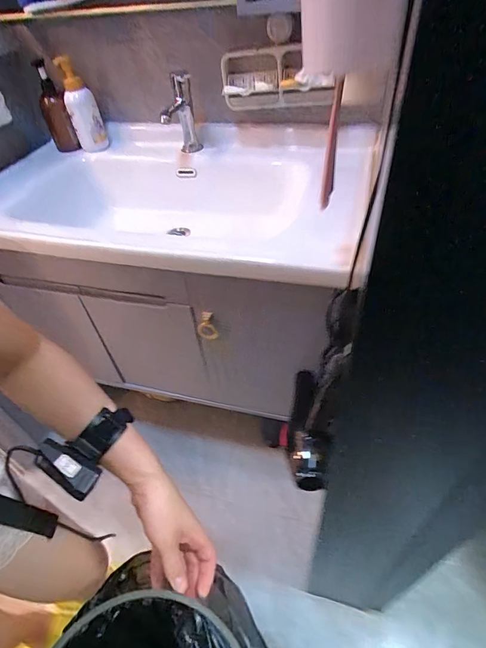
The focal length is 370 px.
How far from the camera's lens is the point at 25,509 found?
0.50m

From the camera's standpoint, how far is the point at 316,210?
3.269 ft

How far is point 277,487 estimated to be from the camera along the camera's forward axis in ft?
3.56

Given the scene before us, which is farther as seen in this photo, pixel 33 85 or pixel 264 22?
pixel 33 85

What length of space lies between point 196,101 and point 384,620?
1.33m

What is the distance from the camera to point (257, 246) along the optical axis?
43.36 inches

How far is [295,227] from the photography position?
3.346 feet

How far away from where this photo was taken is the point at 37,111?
3.269ft

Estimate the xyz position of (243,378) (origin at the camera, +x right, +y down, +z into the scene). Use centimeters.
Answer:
(0.2, 13.0, 89.9)

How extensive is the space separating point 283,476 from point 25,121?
1.23 metres

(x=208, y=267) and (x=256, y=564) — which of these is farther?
(x=256, y=564)

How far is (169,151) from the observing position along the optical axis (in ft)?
3.50

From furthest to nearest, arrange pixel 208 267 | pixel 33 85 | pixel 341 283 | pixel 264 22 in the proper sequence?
pixel 33 85 > pixel 264 22 > pixel 208 267 > pixel 341 283

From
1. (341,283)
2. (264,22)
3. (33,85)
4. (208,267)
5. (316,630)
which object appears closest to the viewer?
(341,283)

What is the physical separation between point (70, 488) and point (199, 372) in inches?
21.90

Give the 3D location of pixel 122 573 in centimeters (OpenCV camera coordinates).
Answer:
(-15.9, 33.0, 49.5)

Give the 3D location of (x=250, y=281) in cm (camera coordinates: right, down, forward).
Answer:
(1.3, -7.3, 64.0)

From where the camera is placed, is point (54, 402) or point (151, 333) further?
point (151, 333)

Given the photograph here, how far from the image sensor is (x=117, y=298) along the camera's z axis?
81.4 centimetres

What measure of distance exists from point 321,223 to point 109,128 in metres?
0.70

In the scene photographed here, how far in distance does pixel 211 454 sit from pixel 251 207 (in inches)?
29.45

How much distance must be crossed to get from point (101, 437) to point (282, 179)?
0.78 metres

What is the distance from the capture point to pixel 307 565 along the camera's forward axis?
0.96 metres
